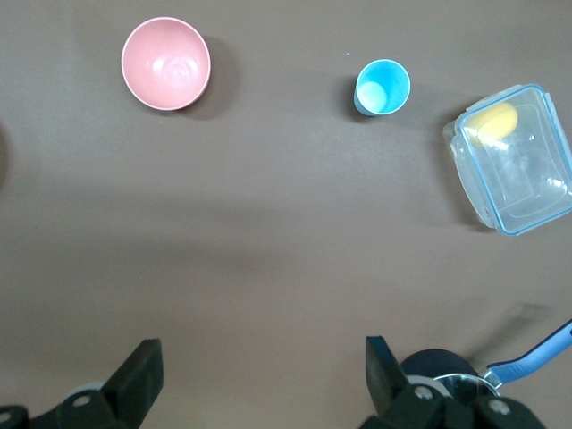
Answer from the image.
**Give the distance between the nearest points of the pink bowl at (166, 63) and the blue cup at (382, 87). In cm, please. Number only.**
22.4

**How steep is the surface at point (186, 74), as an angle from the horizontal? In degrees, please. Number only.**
5

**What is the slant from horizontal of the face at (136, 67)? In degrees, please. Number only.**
44

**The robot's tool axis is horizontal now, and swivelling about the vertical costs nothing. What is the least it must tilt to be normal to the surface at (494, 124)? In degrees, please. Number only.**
81

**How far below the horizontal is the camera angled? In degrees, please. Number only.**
83

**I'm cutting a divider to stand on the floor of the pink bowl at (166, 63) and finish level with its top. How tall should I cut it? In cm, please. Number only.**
3.4

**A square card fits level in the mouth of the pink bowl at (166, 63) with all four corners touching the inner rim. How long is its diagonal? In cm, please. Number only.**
12.4

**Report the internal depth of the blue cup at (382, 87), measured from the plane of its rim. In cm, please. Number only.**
6.9

